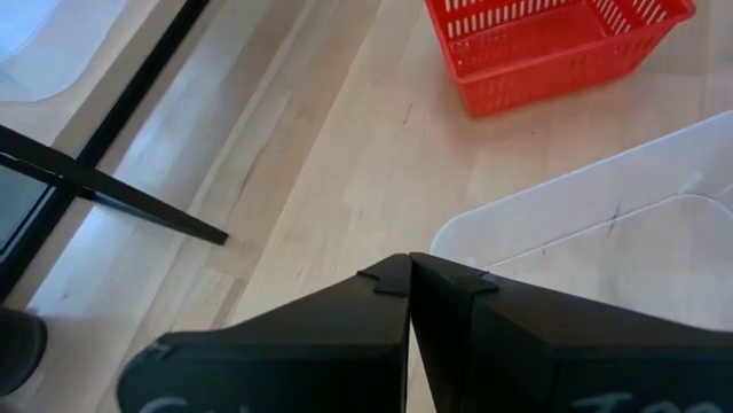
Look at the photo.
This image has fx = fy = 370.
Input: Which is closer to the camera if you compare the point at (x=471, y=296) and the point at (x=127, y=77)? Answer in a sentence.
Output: Comparing the point at (x=471, y=296) and the point at (x=127, y=77), the smaller distance from the camera belongs to the point at (x=471, y=296).
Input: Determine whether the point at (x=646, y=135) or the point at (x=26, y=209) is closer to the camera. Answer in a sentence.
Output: Comparing the point at (x=646, y=135) with the point at (x=26, y=209), the nearer to the camera is the point at (x=646, y=135).
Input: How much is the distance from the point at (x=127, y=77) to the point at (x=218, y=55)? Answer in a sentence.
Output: The real-world distance between the point at (x=127, y=77) and the point at (x=218, y=55) is approximately 234 mm.
